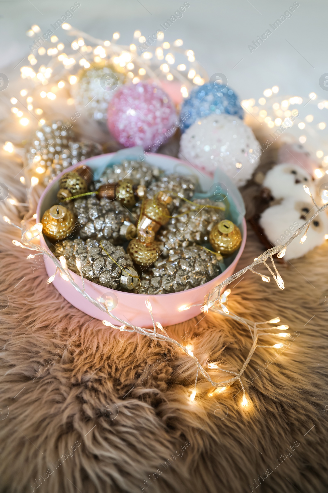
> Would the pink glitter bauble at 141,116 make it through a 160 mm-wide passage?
yes
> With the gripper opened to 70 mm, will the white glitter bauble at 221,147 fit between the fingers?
no
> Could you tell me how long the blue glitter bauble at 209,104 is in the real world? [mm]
approximately 68 mm
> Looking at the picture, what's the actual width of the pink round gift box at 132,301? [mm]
approximately 174 mm
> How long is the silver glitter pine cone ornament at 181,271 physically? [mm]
approximately 88 mm
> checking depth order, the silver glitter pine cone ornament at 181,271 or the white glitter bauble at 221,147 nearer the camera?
the silver glitter pine cone ornament
